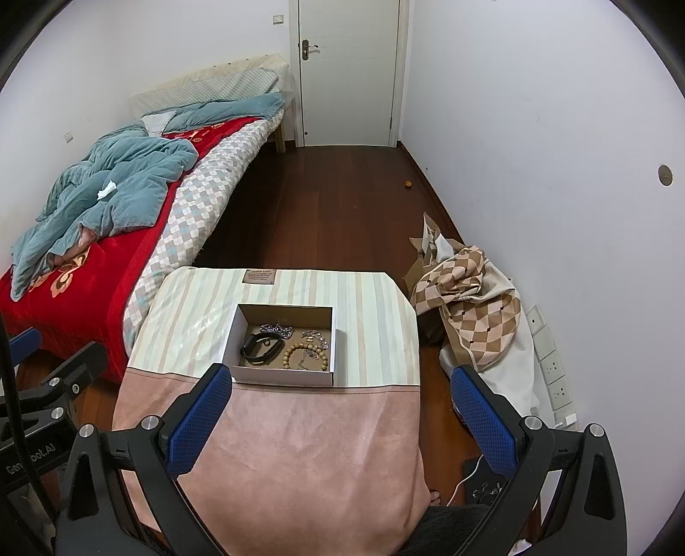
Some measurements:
<question>Straight-line distance, the surface at (224, 104) to the surface at (525, 219)? No need to be exact. Reply in plain English.</question>
<answer>roughly 205 cm</answer>
<question>Give the 3D distance separating the surface at (266, 208) and the surface at (396, 226). No need to be exact. Reply in plain English.</question>
<answer>I'd say 79 cm.</answer>
<question>Report the depth value at the surface at (471, 137). No need to be exact. Reply in plain English.</question>
<answer>Maybe 99 cm.</answer>
